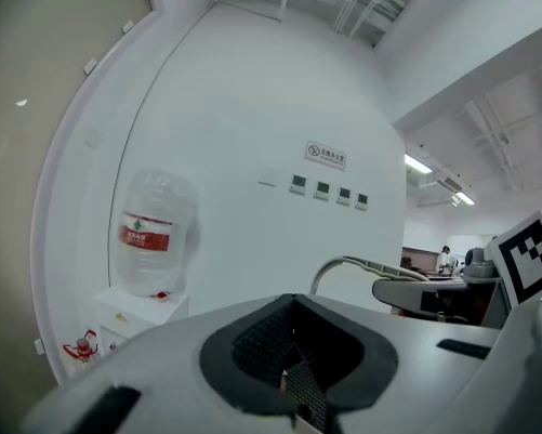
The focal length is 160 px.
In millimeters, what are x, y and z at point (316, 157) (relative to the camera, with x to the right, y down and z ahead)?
(247, -332, 847)

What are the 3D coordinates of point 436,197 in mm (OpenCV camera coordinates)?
(4186, -501, 2933)

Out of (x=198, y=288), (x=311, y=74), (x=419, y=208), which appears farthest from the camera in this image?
(x=419, y=208)

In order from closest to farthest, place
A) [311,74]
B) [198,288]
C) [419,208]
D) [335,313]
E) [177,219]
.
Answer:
[335,313]
[177,219]
[198,288]
[311,74]
[419,208]

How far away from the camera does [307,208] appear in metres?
0.812

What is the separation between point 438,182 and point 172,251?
14.795ft

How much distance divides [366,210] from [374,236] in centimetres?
16.9

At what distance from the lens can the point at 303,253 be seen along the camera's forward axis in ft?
2.584

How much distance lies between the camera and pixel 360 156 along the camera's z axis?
35.20 inches

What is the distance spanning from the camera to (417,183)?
2.892 meters

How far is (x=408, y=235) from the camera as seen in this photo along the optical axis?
2923 mm

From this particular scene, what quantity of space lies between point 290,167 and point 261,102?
1.445 feet

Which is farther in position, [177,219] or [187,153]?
[187,153]

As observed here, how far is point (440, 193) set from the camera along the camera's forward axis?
274.6cm

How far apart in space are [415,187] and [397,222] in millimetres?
3445

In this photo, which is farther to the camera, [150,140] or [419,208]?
[419,208]

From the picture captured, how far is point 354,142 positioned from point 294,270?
855 millimetres

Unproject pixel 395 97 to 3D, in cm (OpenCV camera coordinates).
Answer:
(103.2, -102.9, 96.3)

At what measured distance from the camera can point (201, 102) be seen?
2.591 ft

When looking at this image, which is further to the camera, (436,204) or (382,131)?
(436,204)

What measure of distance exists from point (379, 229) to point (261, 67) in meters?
1.310

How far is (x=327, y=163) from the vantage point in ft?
2.800

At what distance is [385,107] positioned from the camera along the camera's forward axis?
992 mm
